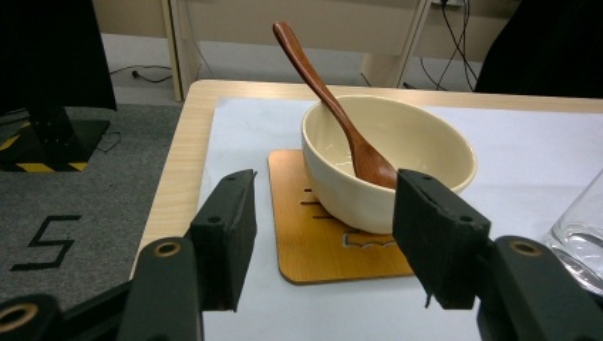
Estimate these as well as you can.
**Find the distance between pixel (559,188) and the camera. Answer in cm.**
30.8 cm.

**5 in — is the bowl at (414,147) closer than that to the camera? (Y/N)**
N.

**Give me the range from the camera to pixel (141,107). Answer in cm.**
157.9 cm.

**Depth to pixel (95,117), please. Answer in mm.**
1464 mm.

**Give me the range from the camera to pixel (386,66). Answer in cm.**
188.3 cm.

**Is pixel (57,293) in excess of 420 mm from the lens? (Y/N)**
Y.

